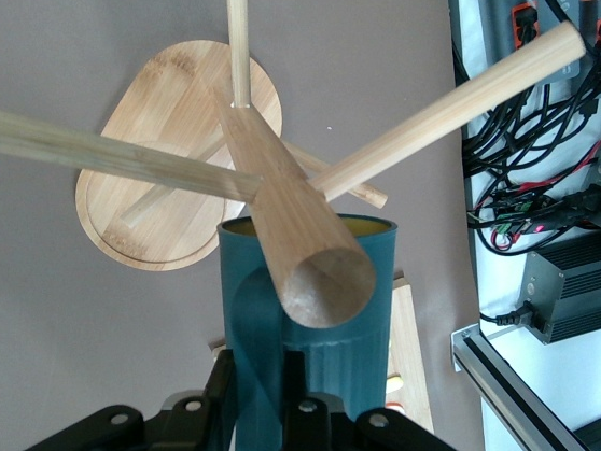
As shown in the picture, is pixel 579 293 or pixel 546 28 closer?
pixel 546 28

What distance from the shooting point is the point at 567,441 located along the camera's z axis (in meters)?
0.428

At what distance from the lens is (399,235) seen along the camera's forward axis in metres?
0.469

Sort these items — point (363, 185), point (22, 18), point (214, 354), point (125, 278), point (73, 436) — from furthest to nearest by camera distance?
point (214, 354), point (125, 278), point (22, 18), point (363, 185), point (73, 436)

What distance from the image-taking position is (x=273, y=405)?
0.137 meters

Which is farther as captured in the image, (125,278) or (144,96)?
(125,278)

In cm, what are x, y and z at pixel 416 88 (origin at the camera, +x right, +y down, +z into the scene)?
(10.8, -12.8, 39.6)

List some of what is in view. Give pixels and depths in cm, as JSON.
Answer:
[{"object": "cup", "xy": [359, 350], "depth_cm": 15.0}]

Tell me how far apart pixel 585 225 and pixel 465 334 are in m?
0.200

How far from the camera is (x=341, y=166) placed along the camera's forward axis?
0.430 ft

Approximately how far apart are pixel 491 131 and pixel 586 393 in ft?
2.000

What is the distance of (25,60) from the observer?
0.306 meters

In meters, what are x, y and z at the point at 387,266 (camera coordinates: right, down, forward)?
(0.031, 0.015, 0.151)

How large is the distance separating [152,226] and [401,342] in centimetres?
33.5

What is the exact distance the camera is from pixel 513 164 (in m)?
0.456

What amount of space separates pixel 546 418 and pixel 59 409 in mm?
541

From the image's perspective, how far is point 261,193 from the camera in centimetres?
13.5

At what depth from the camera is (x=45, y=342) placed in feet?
1.365
